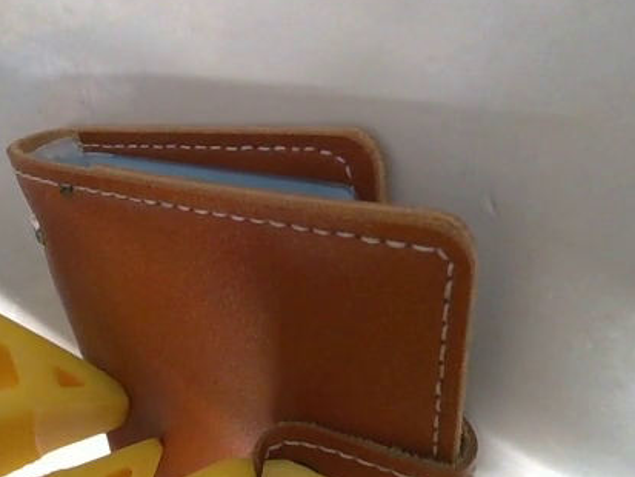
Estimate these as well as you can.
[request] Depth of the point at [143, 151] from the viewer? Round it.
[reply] 10 cm
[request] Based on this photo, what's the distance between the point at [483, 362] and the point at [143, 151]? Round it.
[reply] 6 cm
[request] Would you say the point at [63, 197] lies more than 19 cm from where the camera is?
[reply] no
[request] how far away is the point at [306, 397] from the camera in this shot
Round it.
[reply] 9 cm
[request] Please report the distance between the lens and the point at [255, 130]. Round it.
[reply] 9 cm
